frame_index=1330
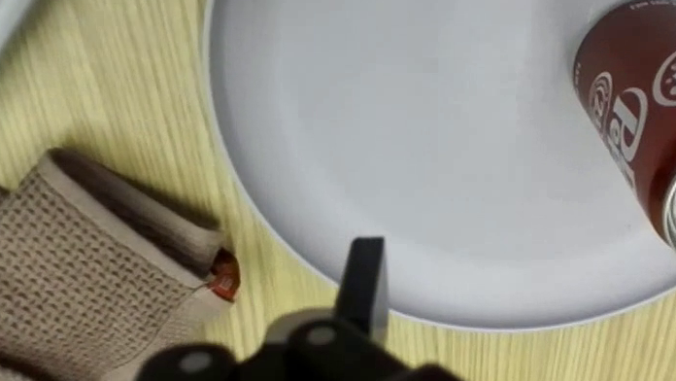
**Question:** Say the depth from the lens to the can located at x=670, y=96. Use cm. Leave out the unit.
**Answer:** 20.5

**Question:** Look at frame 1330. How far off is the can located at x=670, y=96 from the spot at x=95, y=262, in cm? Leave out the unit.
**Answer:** 23.9

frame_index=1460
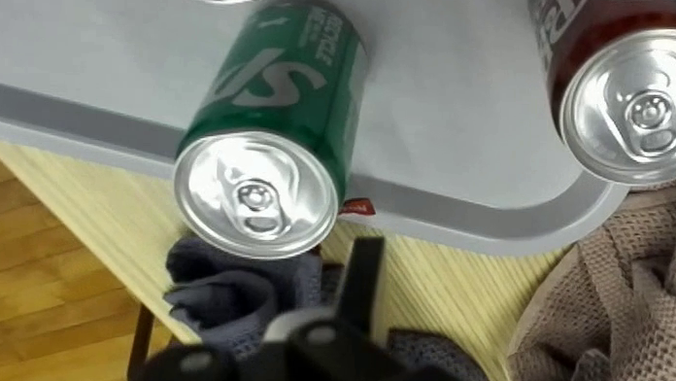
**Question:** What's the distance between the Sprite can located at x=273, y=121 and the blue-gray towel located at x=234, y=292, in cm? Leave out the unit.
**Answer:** 17.1

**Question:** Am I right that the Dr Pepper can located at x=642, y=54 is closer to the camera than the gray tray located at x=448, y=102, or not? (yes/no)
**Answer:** yes

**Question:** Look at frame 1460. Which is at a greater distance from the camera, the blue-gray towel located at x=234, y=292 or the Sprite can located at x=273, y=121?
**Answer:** blue-gray towel

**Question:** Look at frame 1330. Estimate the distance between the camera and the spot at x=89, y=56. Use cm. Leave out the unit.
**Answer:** 30.2

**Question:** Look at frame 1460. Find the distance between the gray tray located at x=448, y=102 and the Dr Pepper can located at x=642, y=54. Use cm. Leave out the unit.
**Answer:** 13.8

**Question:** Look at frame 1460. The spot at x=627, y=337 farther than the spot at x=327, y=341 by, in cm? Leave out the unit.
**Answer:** 22.9

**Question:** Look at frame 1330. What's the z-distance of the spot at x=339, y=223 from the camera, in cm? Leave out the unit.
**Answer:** 33.2

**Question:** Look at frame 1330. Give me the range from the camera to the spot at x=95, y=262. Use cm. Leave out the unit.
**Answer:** 31.8

